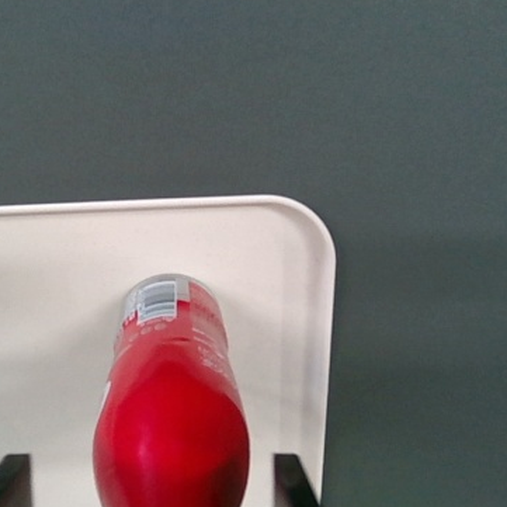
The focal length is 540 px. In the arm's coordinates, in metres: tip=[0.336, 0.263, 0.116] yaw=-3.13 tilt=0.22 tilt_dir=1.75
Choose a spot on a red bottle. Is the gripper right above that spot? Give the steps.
Red bottle: pixel (170, 434)
Going straight down, the gripper lands at: (145, 474)
Gap right in the picture ~ 0.007 m
Gap up in the picture ~ 0.019 m
Picture right, in the arm's axes = (cos(yaw), sin(yaw)) = (cos(-3.13), sin(-3.13)) = (-1.000, -0.012)
Picture up, in the arm's axes = (-sin(yaw), cos(yaw)) = (0.012, -1.000)
Move = gap right * picture right + gap up * picture up = 0.007 * (-1.000, -0.012) + 0.019 * (0.012, -1.000) = (-0.007, -0.019) m
Goal = tip + move = (0.336, 0.263) + (-0.007, -0.019) = (0.329, 0.244) m
Distance to move = sqrt((-0.007)**2 + (-0.019)**2) = 0.02025 m
Lined up (within 0.02 m)? 0.02025 >= 0.02, so no
